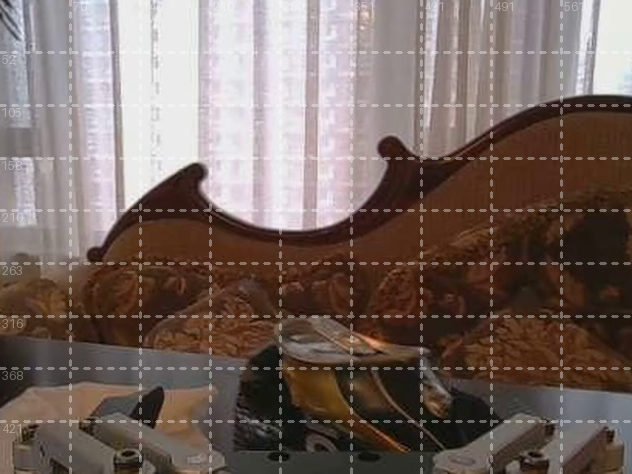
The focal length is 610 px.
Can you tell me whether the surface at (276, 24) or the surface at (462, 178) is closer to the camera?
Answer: surface at (462, 178)
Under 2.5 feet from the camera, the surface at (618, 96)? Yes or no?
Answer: no
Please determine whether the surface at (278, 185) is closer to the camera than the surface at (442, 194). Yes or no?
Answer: no
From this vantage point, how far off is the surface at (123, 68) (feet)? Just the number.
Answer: 7.6
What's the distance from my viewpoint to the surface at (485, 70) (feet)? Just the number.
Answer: 7.0
